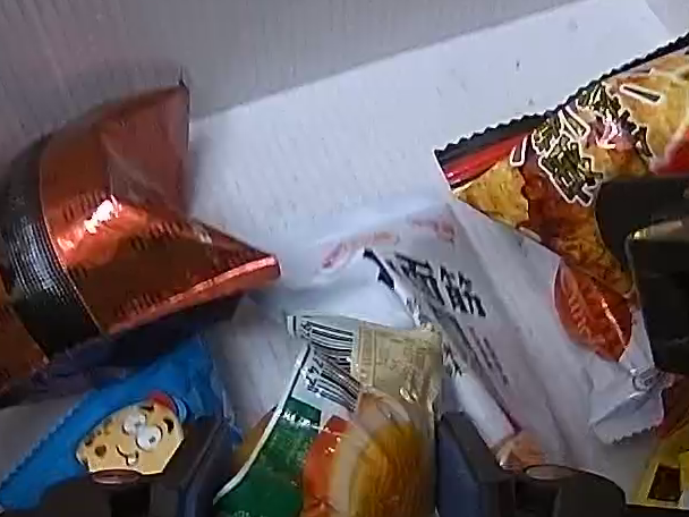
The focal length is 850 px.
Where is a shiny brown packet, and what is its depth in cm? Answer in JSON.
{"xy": [91, 268], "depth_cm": 17.5}
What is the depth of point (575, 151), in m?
0.17
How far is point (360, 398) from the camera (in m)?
0.12
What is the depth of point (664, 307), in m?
0.11
